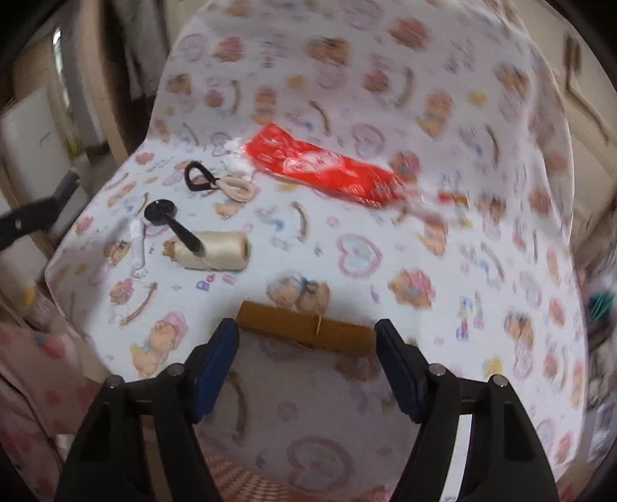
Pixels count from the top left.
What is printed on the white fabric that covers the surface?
It has a repeating print of small cartoon figures and pink hearts.
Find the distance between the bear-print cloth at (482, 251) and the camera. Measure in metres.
0.161 meters
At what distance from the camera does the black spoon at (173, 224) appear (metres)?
0.145 meters
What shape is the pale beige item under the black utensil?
Roughly a cylinder
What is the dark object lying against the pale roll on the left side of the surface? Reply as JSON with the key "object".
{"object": "black spoon"}
